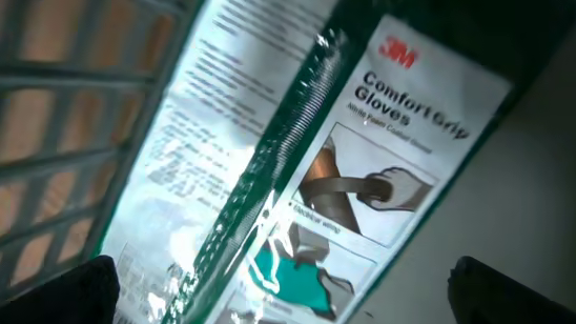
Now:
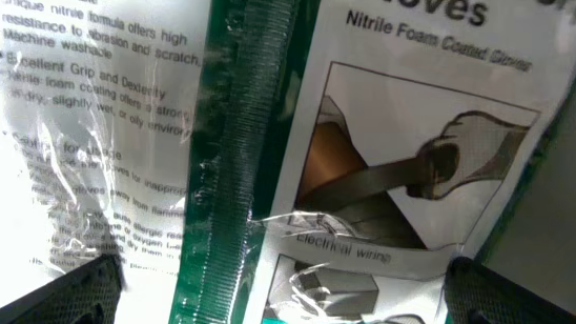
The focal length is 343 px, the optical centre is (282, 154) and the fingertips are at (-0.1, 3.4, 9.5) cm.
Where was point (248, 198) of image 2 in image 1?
[277, 176]
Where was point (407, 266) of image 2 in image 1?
[348, 240]
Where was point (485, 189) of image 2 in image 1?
[405, 216]
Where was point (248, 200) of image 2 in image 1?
[276, 177]
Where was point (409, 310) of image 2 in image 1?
[344, 275]
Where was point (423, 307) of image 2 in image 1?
[353, 273]
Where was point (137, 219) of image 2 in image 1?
[212, 171]
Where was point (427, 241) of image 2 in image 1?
[363, 231]
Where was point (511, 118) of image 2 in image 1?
[422, 178]
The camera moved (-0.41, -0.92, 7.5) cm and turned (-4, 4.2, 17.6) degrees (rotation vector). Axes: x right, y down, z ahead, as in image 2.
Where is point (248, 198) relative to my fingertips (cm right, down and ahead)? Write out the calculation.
In image 1: (277, 176)
Lens distortion: small
With the camera's turn undone = (277, 176) rotated by (4, -4.2, -17.6) degrees = (255, 157)
Disparity in y = 157 - 198 = -41 px
Pixels from centre = 157 - 154 = 3 px
Depth = (focal length * move down - pixels from centre * move ahead) / disparity = (343 * (-0.92) - 3 * 7.5) / (-41) = (-315.56 - 22.5) / (-41) = -338.06 / (-41) = 8.2 cm
Right of the camera = (x - centre x) * depth / focal length = (248 - 282) * 8.2 / 343 = -0.8 cm
Down from the camera = (y - centre y) * depth / focal length = (198 - 154) * 8.2 / 343 = 1.1 cm
From the fingertips = (right, down, depth) - fingertips = (-0.8, 1.1, 8.2) - (-0.1, 3.4, 9.5) = (-0.7, -2.3, -1.3) cm
Is that point where the fingertips would close? no
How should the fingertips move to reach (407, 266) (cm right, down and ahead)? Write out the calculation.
In image 1: (348, 240)
Lens distortion: small
With the camera's turn undone = (348, 240) rotated by (4, -4.2, -17.6) degrees = (341, 195)
Disparity in y = 195 - 266 = -71 px
Pixels from centre = 195 - 154 = 41 px
Depth = (focal length * move down - pixels from centre * move ahead) / disparity = (343 * (-0.92) - 41 * 7.5) / (-71) = (-315.56 - 307.5) / (-71) = -623.06 / (-71) = 8.8 cm
Right of the camera = (x - centre x) * depth / focal length = (407 - 282) * 8.8 / 343 = 3.2 cm
Down from the camera = (y - centre y) * depth / focal length = (266 - 154) * 8.8 / 343 = 2.9 cm
From the fingertips = (right, down, depth) - fingertips = (3.2, 2.9, 8.8) - (-0.1, 3.4, 9.5) = (3.3, -0.5, -0.7) cm
Is that point where the fingertips would close? maybe
